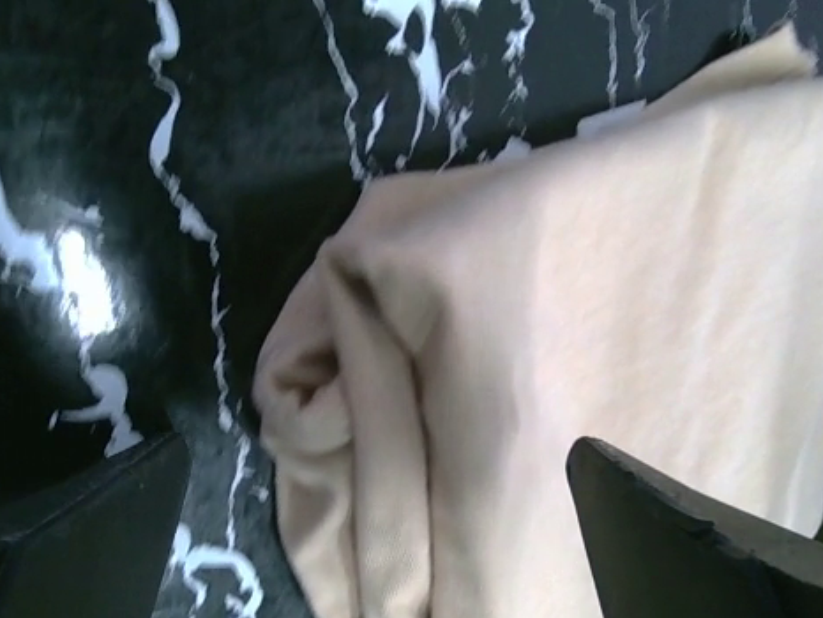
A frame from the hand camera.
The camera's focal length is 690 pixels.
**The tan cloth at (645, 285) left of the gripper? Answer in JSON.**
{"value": false}

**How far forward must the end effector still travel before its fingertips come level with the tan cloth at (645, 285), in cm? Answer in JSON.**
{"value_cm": 6.1}

